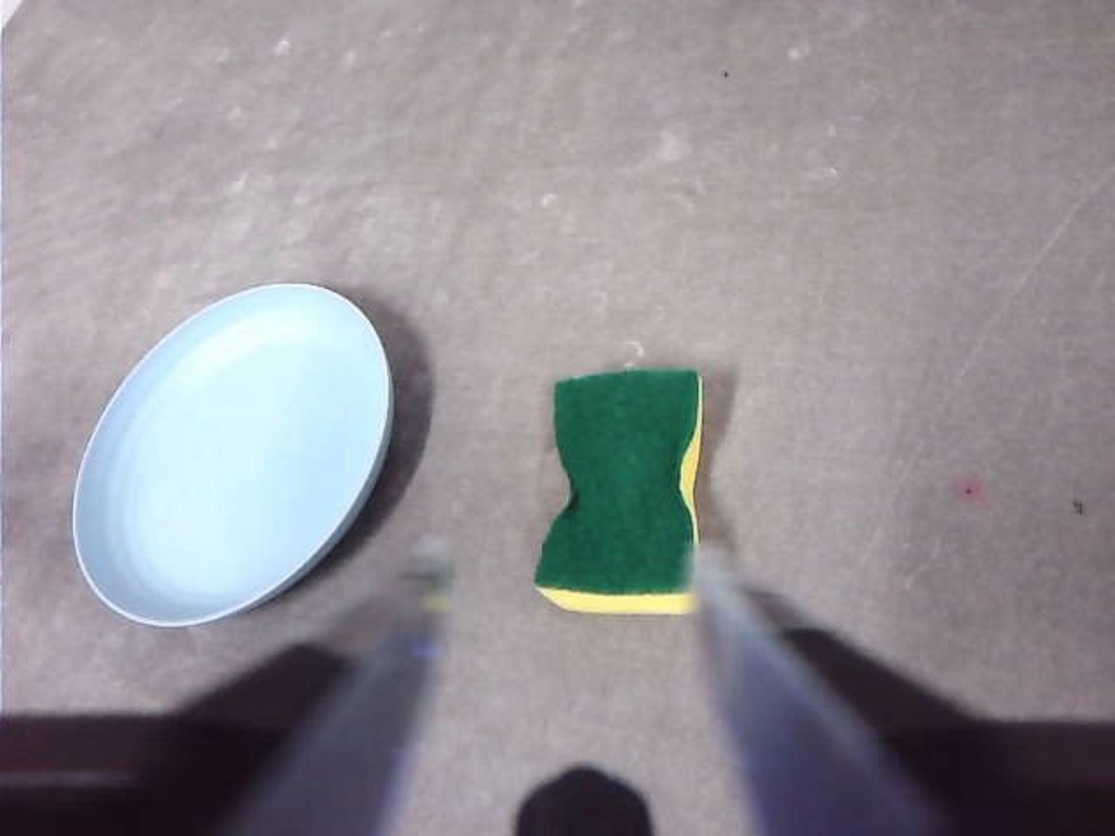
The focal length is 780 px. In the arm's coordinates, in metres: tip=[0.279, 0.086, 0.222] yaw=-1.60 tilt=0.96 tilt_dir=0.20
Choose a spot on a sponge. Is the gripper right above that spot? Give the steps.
Sponge: at (617, 547)
Where the gripper would land: (740, 778)
Offset right in the picture ≈ -0.035 m
Offset up in the picture ≈ 0.081 m
Picture right, in the arm's axes = (cos(yaw), sin(yaw)) = (cos(-1.60), sin(-1.60)) = (-0.029, -1.000)
Picture up, in the arm's axes = (-sin(yaw), cos(yaw)) = (1.000, -0.029)
Move = offset right × picture right + offset up × picture up = -0.035 × (-0.029, -1.000) + 0.081 × (1.000, -0.029) = (0.082, 0.033) m
Goal = tip + move = (0.279, 0.086) + (0.082, 0.033) = (0.361, 0.119) m
Length of the move = √(0.082² + 0.033²) = 0.088 m
Lined up (within 0.02 m)? 0.088 ≥ 0.02, so no
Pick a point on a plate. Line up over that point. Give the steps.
Plate: at (234, 453)
Where the gripper would land: (740, 778)
Offset right in the picture ≈ -0.268 m
Offset up in the picture ≈ 0.179 m
Picture right, in the arm's axes = (cos(yaw), sin(yaw)) = (cos(-1.60), sin(-1.60)) = (-0.029, -1.000)
Picture up, in the arm's axes = (-sin(yaw), cos(yaw)) = (1.000, -0.029)
Move = offset right × picture right + offset up × picture up = -0.268 × (-0.029, -1.000) + 0.179 × (1.000, -0.029) = (0.187, 0.263) m
Goal = tip + move = (0.279, 0.086) + (0.187, 0.263) = (0.466, 0.349) m
Length of the move = √(0.187² + 0.263²) = 0.323 m
Lined up to begin with (within 0.02 m)? 0.323 ≥ 0.02, so no
